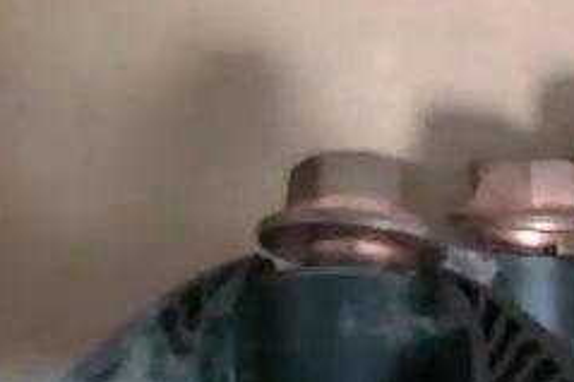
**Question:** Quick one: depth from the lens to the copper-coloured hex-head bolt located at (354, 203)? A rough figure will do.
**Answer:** Approximately 0.11 metres.

